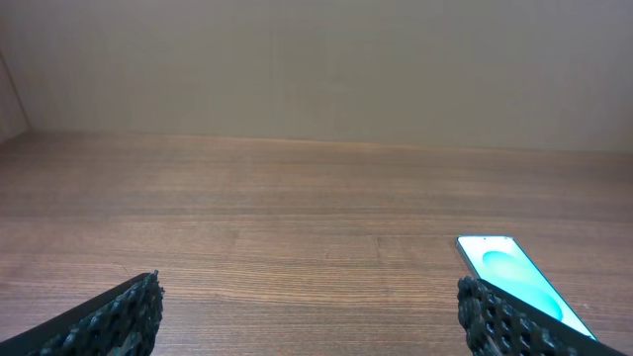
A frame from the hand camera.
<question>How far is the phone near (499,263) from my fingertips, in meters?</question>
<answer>0.321</answer>
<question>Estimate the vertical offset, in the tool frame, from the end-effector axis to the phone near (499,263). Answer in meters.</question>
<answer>0.160 down</answer>
